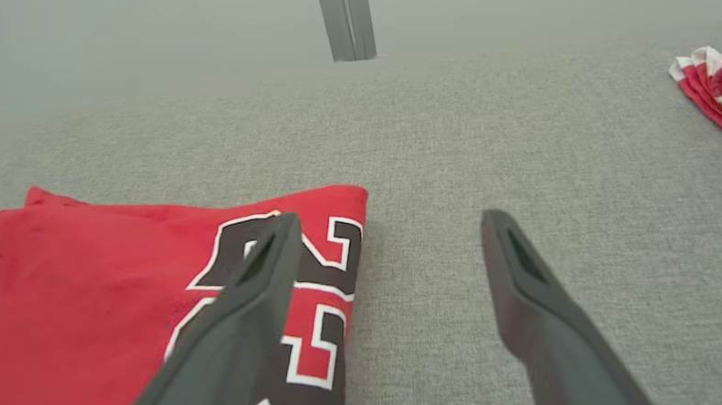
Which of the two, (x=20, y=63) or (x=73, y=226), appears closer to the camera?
(x=73, y=226)

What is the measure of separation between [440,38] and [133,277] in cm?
62.9

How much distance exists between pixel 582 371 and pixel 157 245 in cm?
20.3

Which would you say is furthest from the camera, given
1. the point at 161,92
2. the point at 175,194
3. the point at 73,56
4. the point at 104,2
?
the point at 73,56

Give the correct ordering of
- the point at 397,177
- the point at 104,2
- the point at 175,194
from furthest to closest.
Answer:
the point at 104,2 > the point at 175,194 > the point at 397,177

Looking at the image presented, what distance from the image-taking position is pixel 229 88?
434mm

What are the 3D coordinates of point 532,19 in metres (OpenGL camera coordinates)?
(0.262, 0.280, -0.670)

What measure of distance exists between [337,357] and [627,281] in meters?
0.135

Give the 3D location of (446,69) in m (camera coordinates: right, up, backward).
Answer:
(0.074, 0.116, -0.386)

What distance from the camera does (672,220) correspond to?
0.221 m

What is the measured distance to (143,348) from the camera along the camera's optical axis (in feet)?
0.592

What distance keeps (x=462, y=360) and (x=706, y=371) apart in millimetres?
94

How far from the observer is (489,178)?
0.262 meters

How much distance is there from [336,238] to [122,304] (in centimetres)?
9.5

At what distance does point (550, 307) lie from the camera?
3.07 inches

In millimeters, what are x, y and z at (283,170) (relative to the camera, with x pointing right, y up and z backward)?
(-51, 21, -302)

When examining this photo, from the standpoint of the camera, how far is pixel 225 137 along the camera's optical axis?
349 mm

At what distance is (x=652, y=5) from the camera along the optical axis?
0.633 m

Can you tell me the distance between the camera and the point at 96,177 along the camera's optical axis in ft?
1.110

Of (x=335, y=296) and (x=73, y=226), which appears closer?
(x=335, y=296)

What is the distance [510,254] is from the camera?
91 millimetres

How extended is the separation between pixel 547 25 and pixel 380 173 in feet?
1.770

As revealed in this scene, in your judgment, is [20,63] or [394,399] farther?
[20,63]
